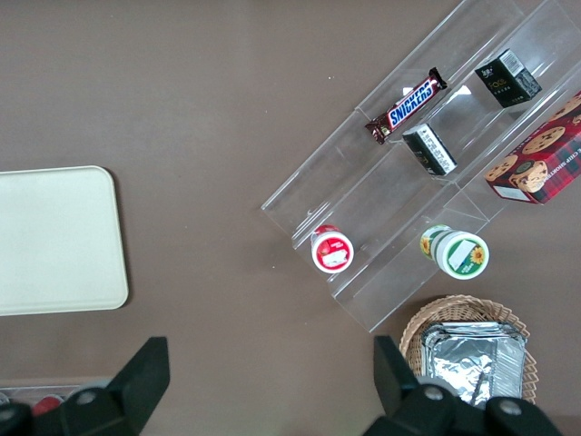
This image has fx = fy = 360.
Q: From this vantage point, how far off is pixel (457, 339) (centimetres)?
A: 59.2 centimetres
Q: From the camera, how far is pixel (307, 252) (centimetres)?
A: 60.7 centimetres
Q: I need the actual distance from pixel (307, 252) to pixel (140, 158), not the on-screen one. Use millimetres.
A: 319 millimetres
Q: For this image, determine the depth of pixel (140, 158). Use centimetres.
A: 60.0 centimetres
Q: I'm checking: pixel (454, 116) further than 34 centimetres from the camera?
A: Yes
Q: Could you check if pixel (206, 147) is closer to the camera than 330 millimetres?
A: No
